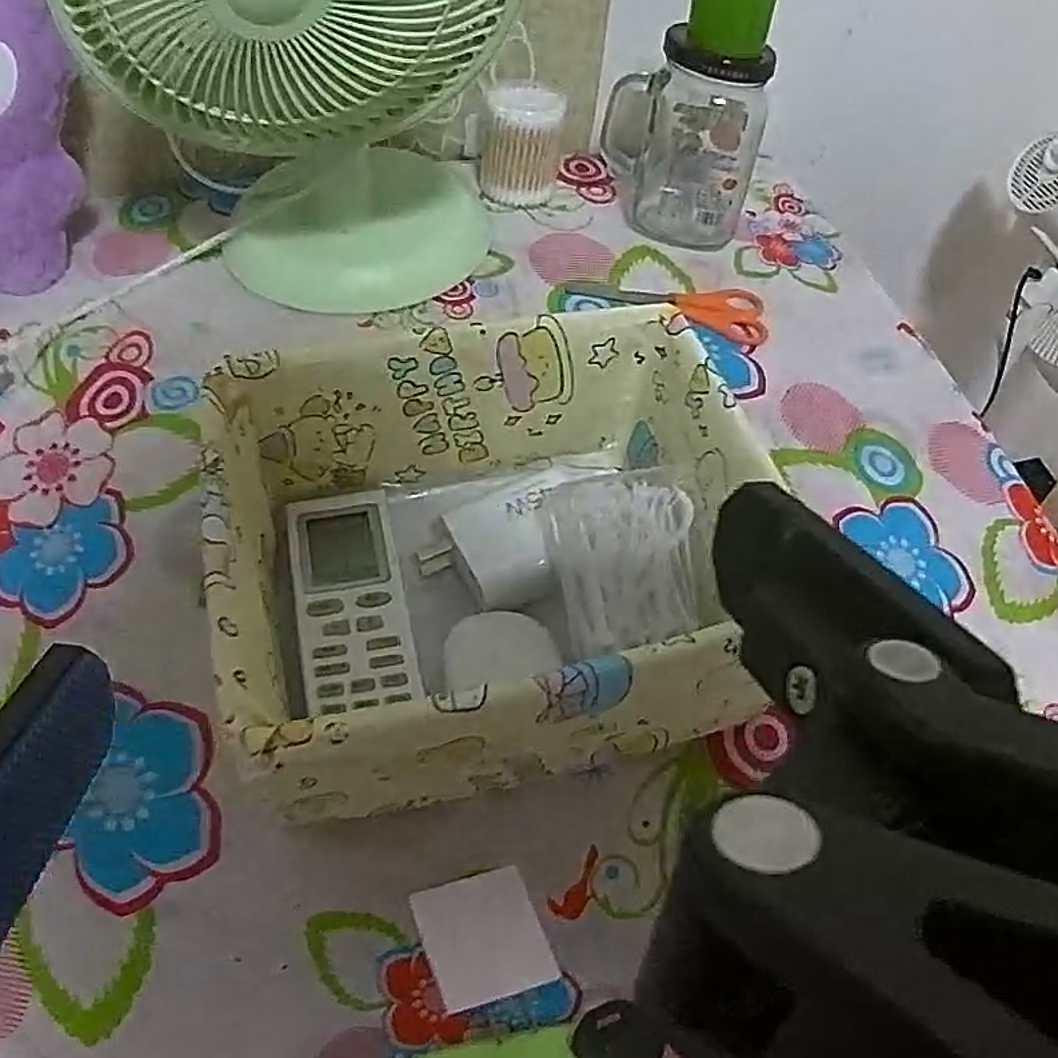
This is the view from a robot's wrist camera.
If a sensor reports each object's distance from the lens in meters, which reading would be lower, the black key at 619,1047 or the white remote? The black key
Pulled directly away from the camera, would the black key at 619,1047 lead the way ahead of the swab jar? No
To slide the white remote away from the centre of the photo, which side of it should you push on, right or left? Right
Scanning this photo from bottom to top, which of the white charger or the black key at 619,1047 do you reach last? The white charger
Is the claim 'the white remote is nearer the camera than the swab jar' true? Yes
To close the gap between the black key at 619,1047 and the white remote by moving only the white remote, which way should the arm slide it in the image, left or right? Right
